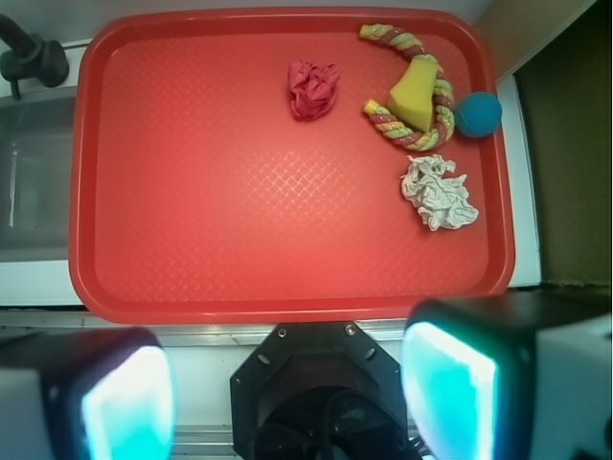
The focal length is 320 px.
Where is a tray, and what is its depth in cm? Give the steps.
Pixel: (192, 240)
Opposite edges: (72, 170), (505, 160)
Size in pixels = sqrt((505 - 72)**2 + (170 - 160)**2) = 433 px
Actual size ~ 41.2 cm
Distance = focal length * actual size / size in pixels = 320 * 41.2 / 433 = 30.4 cm
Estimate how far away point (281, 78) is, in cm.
31.0
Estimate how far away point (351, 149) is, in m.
0.305
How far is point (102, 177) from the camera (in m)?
0.303
